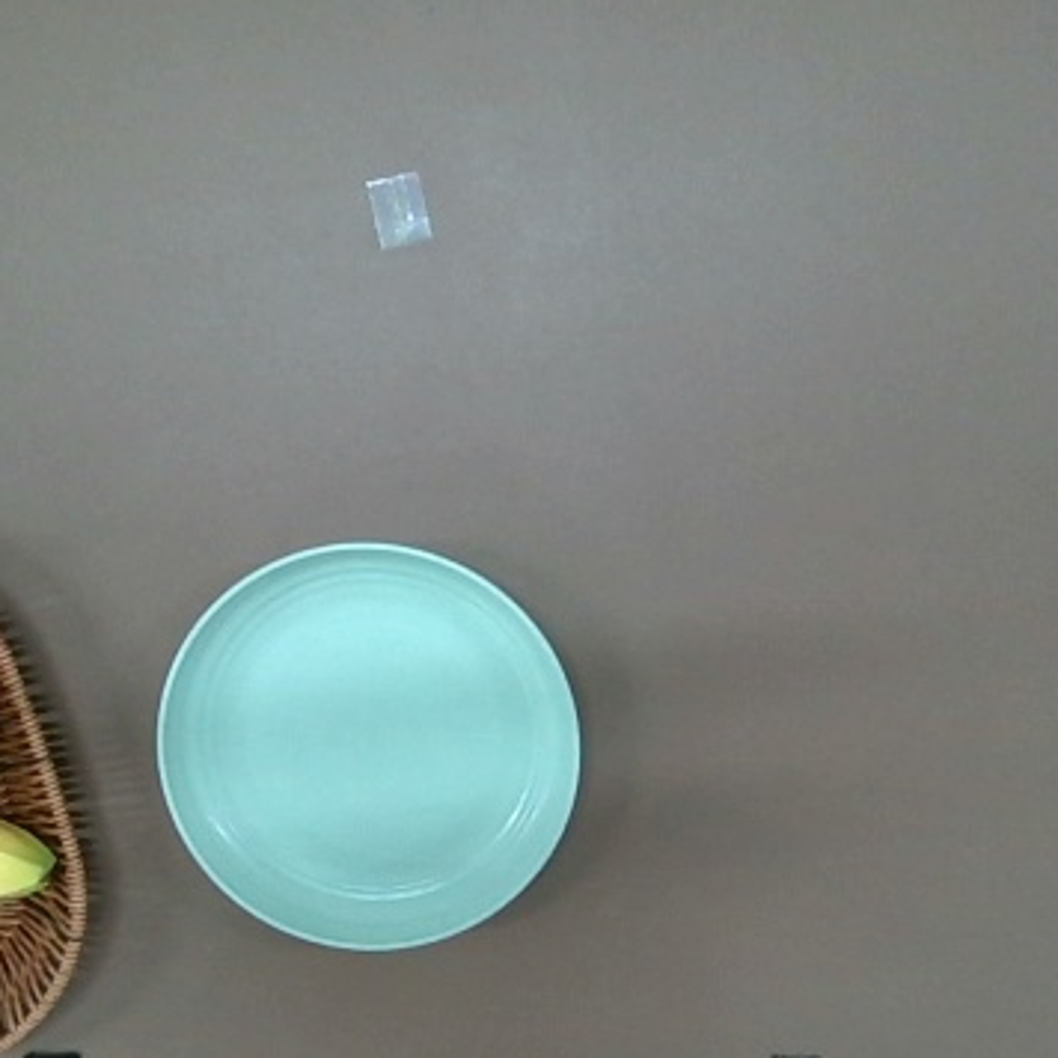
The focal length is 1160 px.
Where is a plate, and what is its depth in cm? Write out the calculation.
Location: (370, 744)
Endpoints: (158, 747), (581, 747)
Apparent size = 581 - 158 = 423 px
Physical size ≈ 19.7 cm
Distance from the camera = focal length * physical size / apparent size = 1160 * 19.7 / 423 = 54.0 cm
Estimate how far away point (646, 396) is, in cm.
53.3
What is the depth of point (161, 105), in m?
0.51
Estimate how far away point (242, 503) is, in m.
0.54
